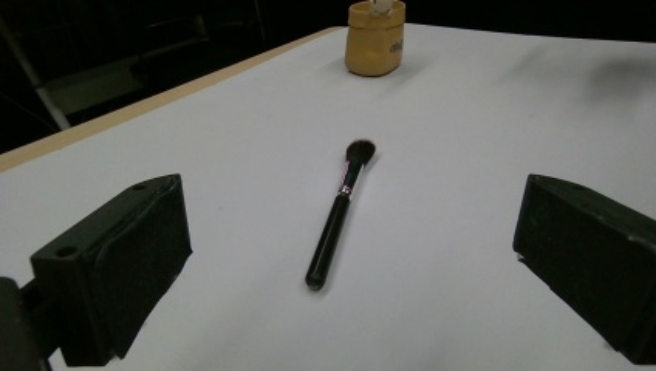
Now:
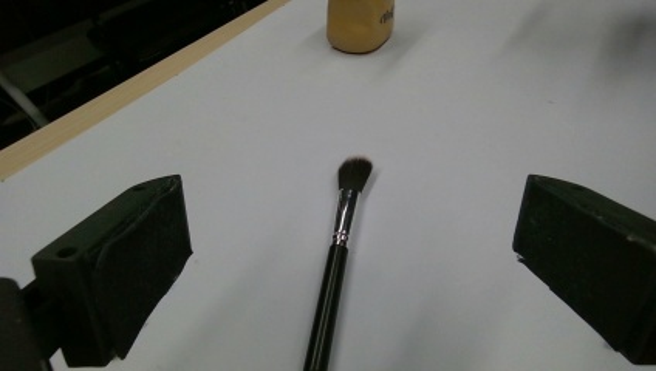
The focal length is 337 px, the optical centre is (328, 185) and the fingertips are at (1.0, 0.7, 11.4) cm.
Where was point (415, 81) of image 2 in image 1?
[418, 96]
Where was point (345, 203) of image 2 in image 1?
[350, 169]
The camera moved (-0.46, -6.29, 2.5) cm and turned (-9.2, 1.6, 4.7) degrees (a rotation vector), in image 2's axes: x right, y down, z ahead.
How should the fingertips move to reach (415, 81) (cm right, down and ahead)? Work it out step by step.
Match in image 1: (418, 96)
Lens distortion: small
With the camera's turn undone = (418, 96) rotated by (9.2, -1.6, -4.7) degrees = (403, 29)
Parallax in y = 29 - 81 = -52 px
Pixels from centre = 29 - 185 = -156 px
Depth = (focal length * move down - pixels from centre * move ahead) / parallax = (337 * (-6.29) - (-156) * 2.5) / (-52) = (-2119.73 - (-390)) / (-52) = -1729.73 / (-52) = 33.3 cm
Right of the camera ≈ 8.7 cm
Down from the camera ≈ -10.4 cm
From the fingertips = (right, down, depth) - fingertips = (8.7, -10.4, 33.3) - (1.0, 0.7, 11.4) = (7.7, -11.1, 21.9) cm
Between the fingers? no
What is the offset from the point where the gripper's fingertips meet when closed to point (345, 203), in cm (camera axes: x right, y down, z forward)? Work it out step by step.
Match in image 1: (350, 169)
Lens distortion: small
With the camera's turn undone = (350, 169) rotated by (9.2, -1.6, -4.7) degrees = (337, 113)
Parallax in y = 113 - 203 = -90 px
Pixels from centre = 113 - 185 = -72 px
Depth = (focal length * move down - pixels from centre * move ahead) / parallax = (337 * (-6.29) - (-72) * 2.5) / (-90) = (-2119.73 - (-180)) / (-90) = -1939.73 / (-90) = 21.6 cm
Right of the camera = (x - centre x) * depth / focal length = (345 - 328) * 21.6 / 337 = 1.1 cm
Down from the camera = (y - centre y) * depth / focal length = (203 - 185) * 21.6 / 337 = 1.2 cm
From the fingertips = (right, down, depth) - fingertips = (1.1, 1.2, 21.6) - (1.0, 0.7, 11.4) = (0.1, 0.5, 10.2) cm
Between the fingers? no
